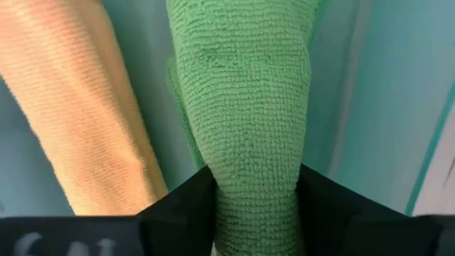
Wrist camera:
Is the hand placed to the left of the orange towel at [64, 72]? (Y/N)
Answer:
N
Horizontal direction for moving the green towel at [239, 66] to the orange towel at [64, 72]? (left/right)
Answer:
Left
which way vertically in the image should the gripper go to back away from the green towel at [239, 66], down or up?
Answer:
Down
